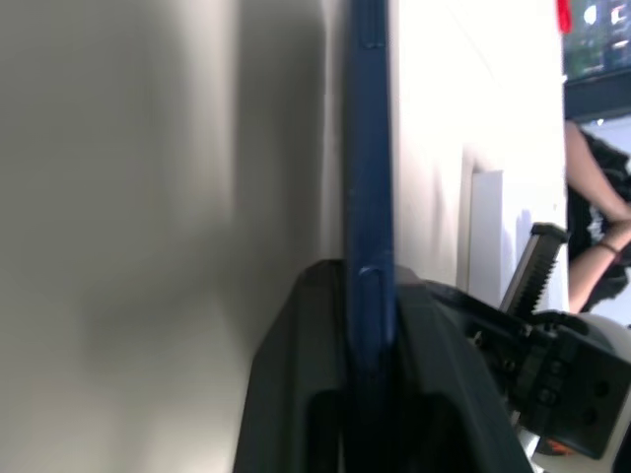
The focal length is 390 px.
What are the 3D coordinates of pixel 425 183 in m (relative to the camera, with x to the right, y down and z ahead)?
(0.056, -0.027, 0.197)

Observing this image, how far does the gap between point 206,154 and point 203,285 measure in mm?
31

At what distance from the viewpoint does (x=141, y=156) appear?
82mm

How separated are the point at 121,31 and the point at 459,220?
0.204 meters

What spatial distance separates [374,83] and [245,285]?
57 millimetres

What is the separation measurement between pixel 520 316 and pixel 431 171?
3.23 inches

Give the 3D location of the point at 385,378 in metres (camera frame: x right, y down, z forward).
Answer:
(0.012, 0.023, 0.064)

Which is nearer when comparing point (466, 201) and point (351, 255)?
point (351, 255)

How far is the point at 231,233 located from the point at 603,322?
189 mm

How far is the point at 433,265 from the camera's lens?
0.674 feet

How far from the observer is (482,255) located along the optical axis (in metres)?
0.246

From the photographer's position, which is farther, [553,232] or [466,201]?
[466,201]

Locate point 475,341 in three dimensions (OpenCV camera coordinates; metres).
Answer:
(0.064, 0.042, 0.155)

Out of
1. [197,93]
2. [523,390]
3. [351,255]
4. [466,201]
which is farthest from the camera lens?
[466,201]

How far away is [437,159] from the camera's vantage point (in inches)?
8.19

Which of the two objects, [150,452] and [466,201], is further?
[466,201]

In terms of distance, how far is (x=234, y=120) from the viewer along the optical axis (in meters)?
0.100

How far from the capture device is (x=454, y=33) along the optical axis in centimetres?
22.7

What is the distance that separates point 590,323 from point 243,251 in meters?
0.177

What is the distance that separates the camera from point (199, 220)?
0.300 feet

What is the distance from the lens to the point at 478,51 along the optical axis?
266 millimetres

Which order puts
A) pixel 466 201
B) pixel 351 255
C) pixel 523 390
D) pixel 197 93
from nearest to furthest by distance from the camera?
pixel 351 255 < pixel 197 93 < pixel 523 390 < pixel 466 201

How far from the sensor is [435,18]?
0.205 m
